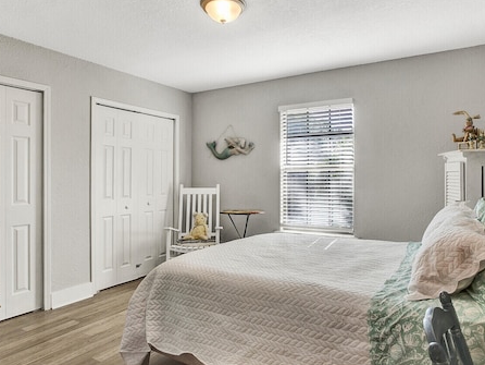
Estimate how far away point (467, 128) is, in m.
3.074
